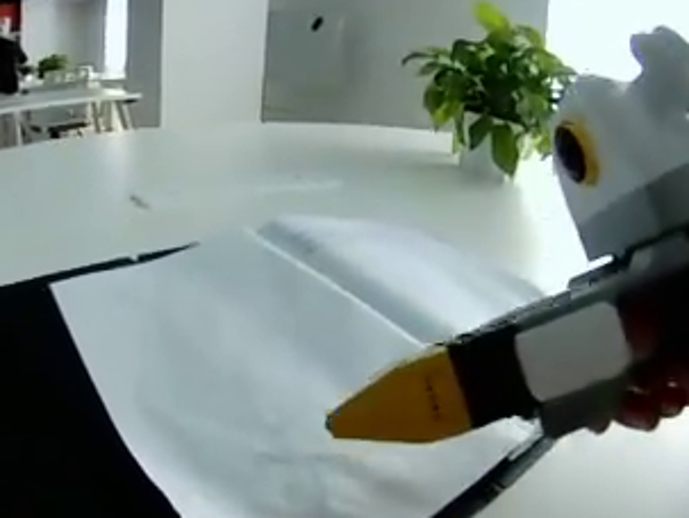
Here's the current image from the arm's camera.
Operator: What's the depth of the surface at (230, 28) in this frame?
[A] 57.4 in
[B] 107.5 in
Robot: B
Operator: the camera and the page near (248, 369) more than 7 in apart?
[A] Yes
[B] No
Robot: A
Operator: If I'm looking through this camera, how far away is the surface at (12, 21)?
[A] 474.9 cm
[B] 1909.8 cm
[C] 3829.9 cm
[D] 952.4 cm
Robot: A
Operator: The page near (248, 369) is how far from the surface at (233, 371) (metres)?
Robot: 0.009 m
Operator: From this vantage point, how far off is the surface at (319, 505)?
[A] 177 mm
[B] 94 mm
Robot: A
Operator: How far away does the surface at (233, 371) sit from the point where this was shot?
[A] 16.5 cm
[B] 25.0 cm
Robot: B
